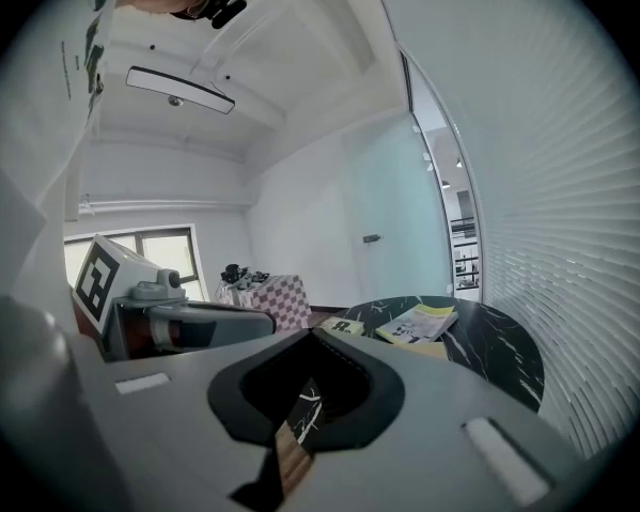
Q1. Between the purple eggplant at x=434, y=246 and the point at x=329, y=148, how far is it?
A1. This photo doesn't show any purple eggplant.

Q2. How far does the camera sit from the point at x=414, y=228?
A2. About 1.56 m.

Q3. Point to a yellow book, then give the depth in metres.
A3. x=423, y=325, 0.49 m

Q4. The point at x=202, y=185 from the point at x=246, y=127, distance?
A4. About 1.26 m apart.

